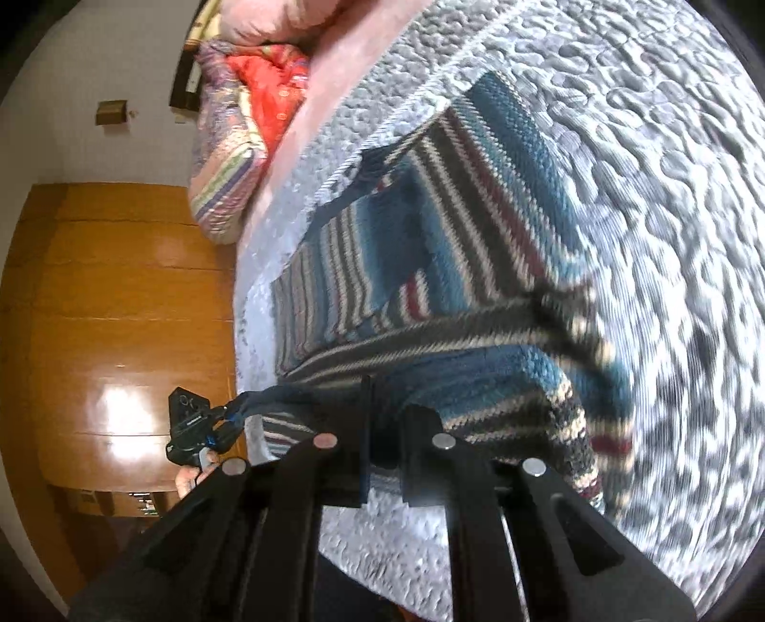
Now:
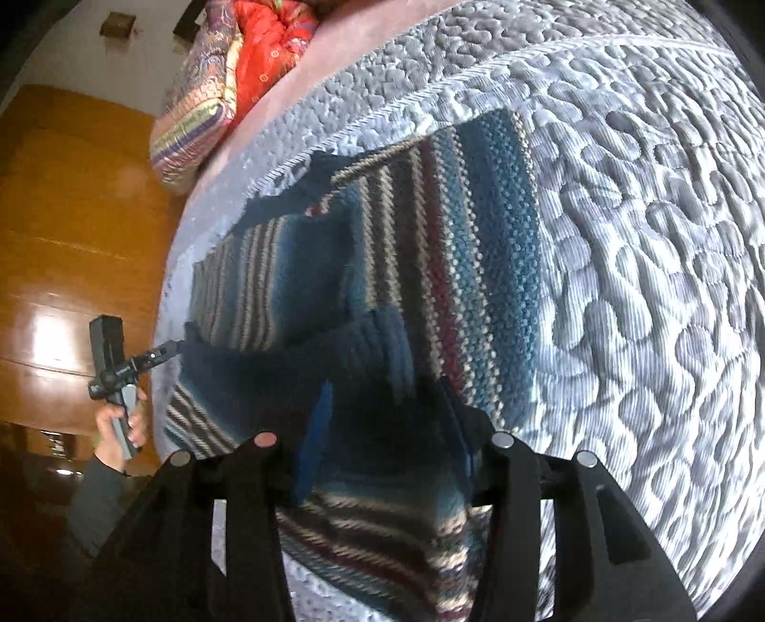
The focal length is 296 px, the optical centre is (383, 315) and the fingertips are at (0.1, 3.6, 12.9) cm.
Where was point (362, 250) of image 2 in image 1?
[429, 196]
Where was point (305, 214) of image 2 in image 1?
[372, 193]
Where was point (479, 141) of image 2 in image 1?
[483, 96]
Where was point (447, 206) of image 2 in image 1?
[478, 140]
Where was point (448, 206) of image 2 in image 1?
[479, 140]
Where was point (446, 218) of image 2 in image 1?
[480, 147]
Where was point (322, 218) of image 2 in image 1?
[389, 189]
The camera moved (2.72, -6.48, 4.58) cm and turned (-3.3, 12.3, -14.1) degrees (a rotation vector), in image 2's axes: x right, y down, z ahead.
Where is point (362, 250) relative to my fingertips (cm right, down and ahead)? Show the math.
Same point in image 1: (429, 196)
Lens distortion: too large to triangulate
Depth by eye ≈ 18.1 cm
Right of the camera = (x − centre x) × depth ÷ focal length = (362 − 383) × 18.1 ÷ 296 = -1.3 cm
Down from the camera = (y − centre y) × depth ÷ focal length = (250 − 315) × 18.1 ÷ 296 = -4.0 cm
Offset = (right, down, depth) − fingertips = (-1.3, -4.0, 18.1) − (0.1, 3.6, 12.9) = (-1.4, -7.6, 5.2) cm
Is that point where the fingertips would close? no
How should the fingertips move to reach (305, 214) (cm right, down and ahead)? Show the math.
Same point in image 1: (372, 193)
Lens distortion: small
With the camera's turn undone = (372, 193) rotated by (3.3, -12.3, 14.1) degrees = (341, 163)
Shift in y = 163 − 214 = -51 px
Pixels from centre = 163 − 315 = -152 px
Depth = (focal length × move down − pixels from centre × move ahead) ÷ shift = (296 × (-6.48) − (-152) × 4.58) ÷ (-51) = (-1918.08 − (-696.16)) ÷ (-51) = -1221.92 ÷ (-51) = 24.0 cm
Right of the camera ≈ -6.8 cm
Down from the camera ≈ -8.7 cm
Offset = (right, down, depth) − fingertips = (-6.8, -8.7, 24.0) − (0.1, 3.6, 12.9) = (-6.9, -12.3, 11.1) cm
Is that point where the fingertips would close? no
